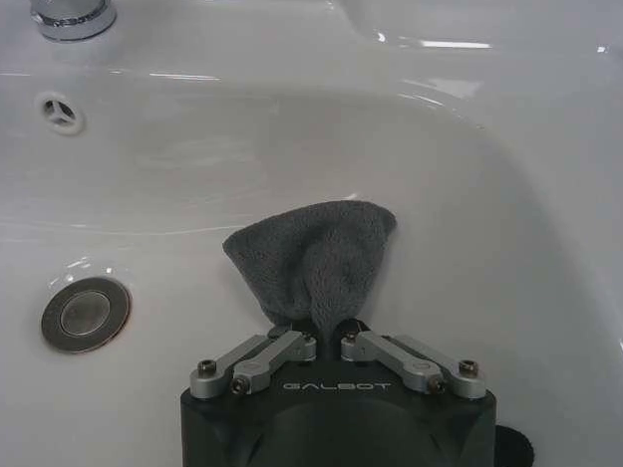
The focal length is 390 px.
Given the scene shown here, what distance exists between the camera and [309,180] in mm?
252

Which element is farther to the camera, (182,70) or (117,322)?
(117,322)

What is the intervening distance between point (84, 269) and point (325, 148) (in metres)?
0.20

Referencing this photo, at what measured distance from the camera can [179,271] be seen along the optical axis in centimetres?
28.4

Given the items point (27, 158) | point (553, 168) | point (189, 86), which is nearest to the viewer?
point (553, 168)

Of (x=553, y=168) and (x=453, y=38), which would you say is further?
(x=453, y=38)

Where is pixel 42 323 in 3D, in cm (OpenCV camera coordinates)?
(-19.0, 6.4, 26.8)

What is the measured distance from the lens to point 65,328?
0.27 meters

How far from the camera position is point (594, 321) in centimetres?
15.7

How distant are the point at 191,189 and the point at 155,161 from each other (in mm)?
30

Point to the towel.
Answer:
(314, 255)

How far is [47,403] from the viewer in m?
0.24

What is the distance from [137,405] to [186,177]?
15.1 centimetres

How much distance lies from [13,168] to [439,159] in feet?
0.93

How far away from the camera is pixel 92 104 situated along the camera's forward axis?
0.775 feet

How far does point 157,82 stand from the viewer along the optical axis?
23.0 centimetres

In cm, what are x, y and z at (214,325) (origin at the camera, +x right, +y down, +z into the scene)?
(-6.7, 6.4, 26.7)

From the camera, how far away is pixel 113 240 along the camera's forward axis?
29.1cm
